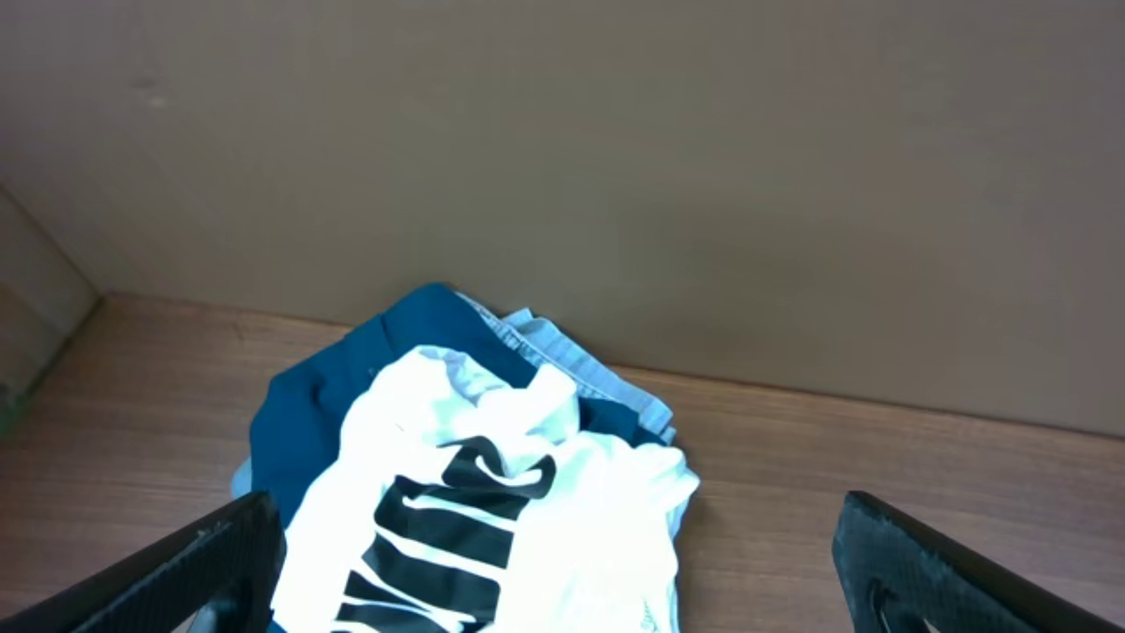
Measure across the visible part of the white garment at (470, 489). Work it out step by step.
True span ≈ 23.9 cm
Edge pixels: (310, 489), (693, 489)
Span in the image = 693 − 310 = 383 px
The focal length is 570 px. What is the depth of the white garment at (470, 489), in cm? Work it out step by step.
Depth = focal length × true span / span in the image = 570 × 23.9 / 383 = 35.6 cm
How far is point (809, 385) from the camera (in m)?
0.536
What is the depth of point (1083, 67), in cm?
26.3
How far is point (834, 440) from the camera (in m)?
0.517
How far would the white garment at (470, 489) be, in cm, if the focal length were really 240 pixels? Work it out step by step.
Depth = focal length × true span / span in the image = 240 × 23.9 / 383 = 15.0 cm
